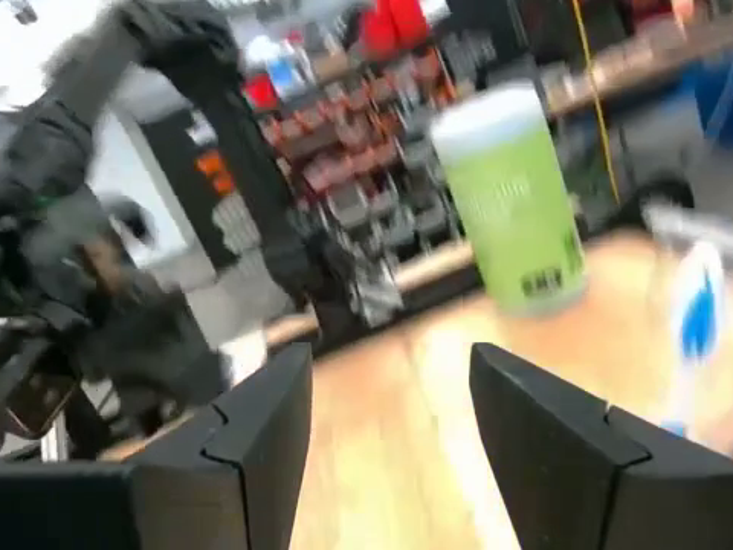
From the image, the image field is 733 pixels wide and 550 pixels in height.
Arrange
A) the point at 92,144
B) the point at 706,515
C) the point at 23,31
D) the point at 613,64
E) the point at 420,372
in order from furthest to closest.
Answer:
the point at 23,31 > the point at 613,64 > the point at 420,372 > the point at 92,144 > the point at 706,515

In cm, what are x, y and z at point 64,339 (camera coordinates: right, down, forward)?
(-16.8, 3.6, 26.5)

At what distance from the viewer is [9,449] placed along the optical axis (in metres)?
0.69

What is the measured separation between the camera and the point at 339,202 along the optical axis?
2163 millimetres

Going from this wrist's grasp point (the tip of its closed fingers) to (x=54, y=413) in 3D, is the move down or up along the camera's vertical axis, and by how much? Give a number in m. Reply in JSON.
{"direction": "down", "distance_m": 0.061}

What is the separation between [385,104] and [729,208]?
1.62 metres

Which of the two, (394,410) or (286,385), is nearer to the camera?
(286,385)

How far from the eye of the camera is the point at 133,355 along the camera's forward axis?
0.26 m

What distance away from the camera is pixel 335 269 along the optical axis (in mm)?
586

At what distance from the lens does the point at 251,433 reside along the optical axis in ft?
0.21

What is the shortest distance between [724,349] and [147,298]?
40.3cm

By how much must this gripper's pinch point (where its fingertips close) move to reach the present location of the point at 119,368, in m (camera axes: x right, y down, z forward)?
(-0.140, 0.032, 0.151)

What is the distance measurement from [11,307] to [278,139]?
192.5cm

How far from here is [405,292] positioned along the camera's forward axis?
2.147 ft

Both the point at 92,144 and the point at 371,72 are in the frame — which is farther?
the point at 371,72

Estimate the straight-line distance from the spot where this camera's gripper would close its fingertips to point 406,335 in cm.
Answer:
49.0

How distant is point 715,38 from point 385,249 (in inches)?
61.32

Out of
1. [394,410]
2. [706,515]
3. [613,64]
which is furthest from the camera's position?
[613,64]

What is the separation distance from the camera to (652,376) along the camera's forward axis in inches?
14.85

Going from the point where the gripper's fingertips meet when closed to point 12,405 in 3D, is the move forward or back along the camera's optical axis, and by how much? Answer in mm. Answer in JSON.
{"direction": "forward", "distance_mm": 135}

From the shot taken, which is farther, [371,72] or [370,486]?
[371,72]

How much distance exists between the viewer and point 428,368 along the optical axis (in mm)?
508

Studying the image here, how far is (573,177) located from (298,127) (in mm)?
1634

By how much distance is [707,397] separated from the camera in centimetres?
34.1

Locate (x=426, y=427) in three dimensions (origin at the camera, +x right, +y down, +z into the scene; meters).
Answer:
(0.051, 0.131, 0.427)

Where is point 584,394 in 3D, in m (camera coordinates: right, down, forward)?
(0.034, 0.019, 0.079)

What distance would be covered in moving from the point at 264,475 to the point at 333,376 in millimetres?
516
